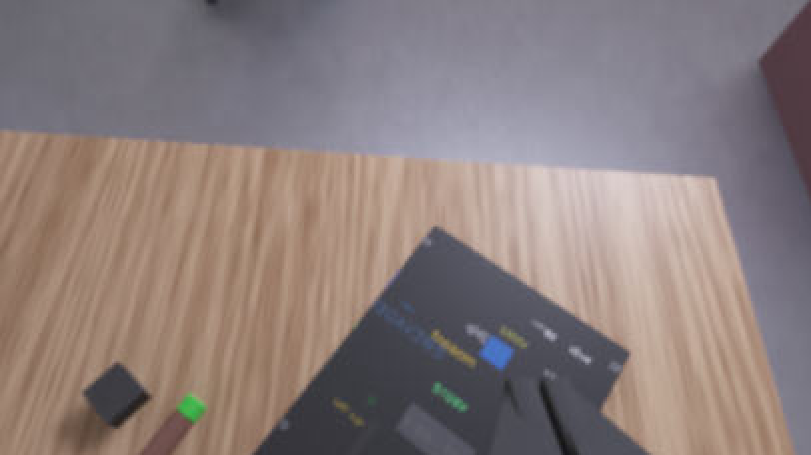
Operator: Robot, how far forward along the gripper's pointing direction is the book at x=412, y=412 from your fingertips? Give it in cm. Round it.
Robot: 19 cm along the approach axis.
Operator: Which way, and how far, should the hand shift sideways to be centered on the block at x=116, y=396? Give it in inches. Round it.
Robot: Roughly 8 in left for the block at x=116, y=396.
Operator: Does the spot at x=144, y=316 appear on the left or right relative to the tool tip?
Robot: For the spot at x=144, y=316, it's left.
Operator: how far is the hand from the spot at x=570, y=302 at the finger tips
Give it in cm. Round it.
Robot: roughly 35 cm
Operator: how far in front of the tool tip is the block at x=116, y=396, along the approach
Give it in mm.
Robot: The block at x=116, y=396 is 195 mm ahead.
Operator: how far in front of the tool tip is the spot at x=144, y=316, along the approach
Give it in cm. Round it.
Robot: 26 cm ahead.
